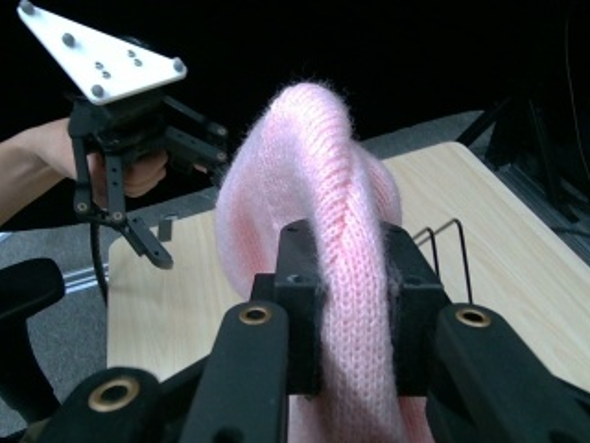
### What's the camera depth reading for the spot at [131, 163]? Report lengths in centimetres. Number only.
29.5

### Check whether the spot at [342, 237] lies at a greater depth than the spot at [578, 196]. Return a boolean.
false

### Measure how far the spot at [578, 196] and the spot at [129, 47] are from each other. Report lengths in centimetres. Number only.
161.0

### What's the camera depth reading for the spot at [432, 155]? Report lengths in centimetres. Number only.
67.0

### Not the pixel distance, the real one: how far is the spot at [432, 155] from the spot at [131, 163]? Report lengths in centimetres. Number only.
51.8

### Estimate depth: the spot at [152, 35]. Report lengths in centimetres. Number only.
102.7

### Which object has the greater depth, the spot at [129, 47] or the spot at [585, 126]?
spot at [585, 126]

### Please give distance of the spot at [585, 126] from the spot at [342, 237]. Report lengths in centimetres. Number only.
157.7

